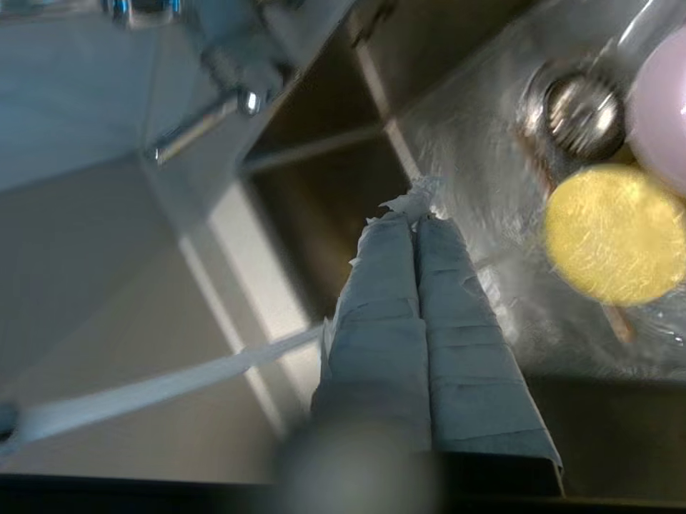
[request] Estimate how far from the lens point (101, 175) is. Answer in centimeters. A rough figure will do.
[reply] 64 centimetres
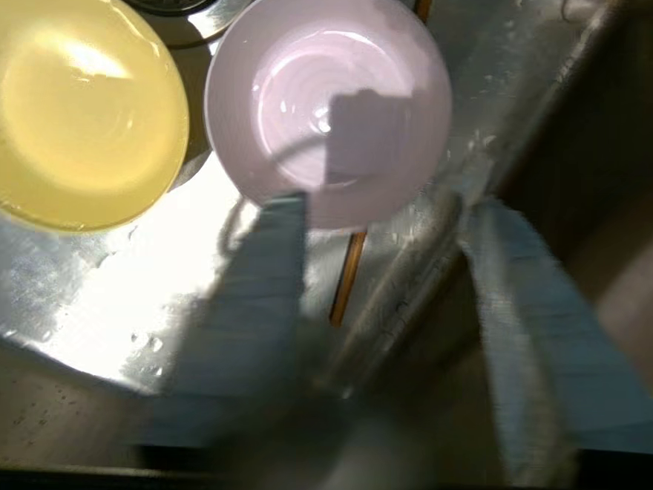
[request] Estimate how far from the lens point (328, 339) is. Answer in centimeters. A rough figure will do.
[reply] 32 centimetres
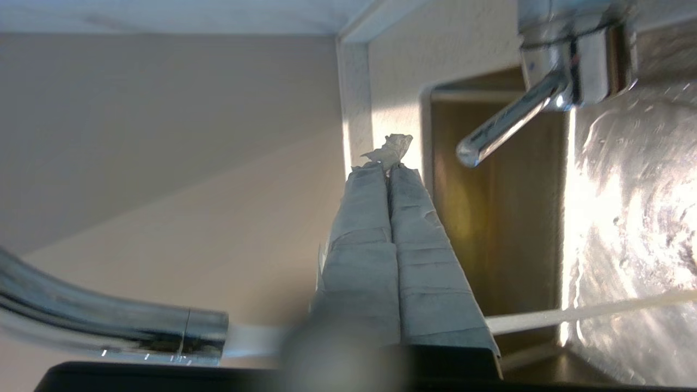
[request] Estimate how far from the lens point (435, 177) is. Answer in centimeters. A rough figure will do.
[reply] 46 centimetres
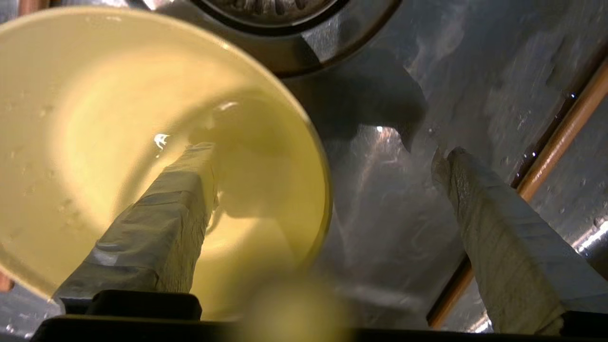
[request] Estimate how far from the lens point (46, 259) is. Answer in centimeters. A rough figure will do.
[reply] 12 centimetres
